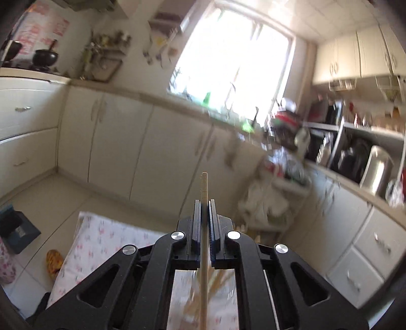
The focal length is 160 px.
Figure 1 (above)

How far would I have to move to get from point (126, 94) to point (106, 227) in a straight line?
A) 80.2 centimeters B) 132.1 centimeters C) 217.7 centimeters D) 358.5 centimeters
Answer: A
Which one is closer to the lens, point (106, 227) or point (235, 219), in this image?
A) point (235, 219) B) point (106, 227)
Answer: B
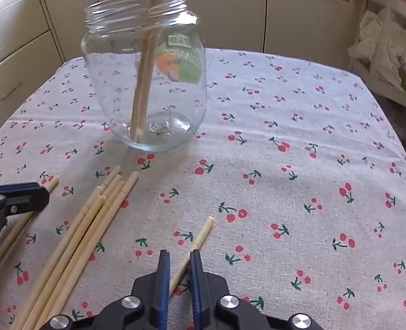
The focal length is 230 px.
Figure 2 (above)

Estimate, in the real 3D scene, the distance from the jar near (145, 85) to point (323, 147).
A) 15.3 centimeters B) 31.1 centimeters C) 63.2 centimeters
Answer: A
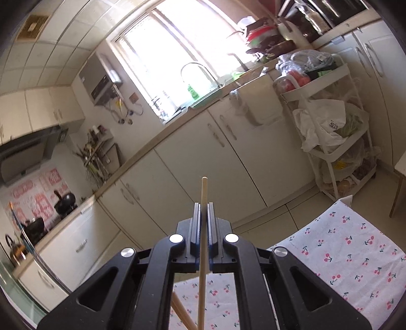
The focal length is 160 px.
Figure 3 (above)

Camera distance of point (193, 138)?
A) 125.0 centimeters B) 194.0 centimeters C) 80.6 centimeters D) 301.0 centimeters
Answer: C
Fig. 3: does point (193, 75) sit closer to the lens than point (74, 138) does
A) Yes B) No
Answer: A
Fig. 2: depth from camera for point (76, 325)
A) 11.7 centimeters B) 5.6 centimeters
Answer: B
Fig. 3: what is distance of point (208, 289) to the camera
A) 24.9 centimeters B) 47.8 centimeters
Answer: A
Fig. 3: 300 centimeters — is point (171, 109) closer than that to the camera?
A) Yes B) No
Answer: A
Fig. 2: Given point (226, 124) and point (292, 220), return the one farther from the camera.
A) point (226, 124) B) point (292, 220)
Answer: A
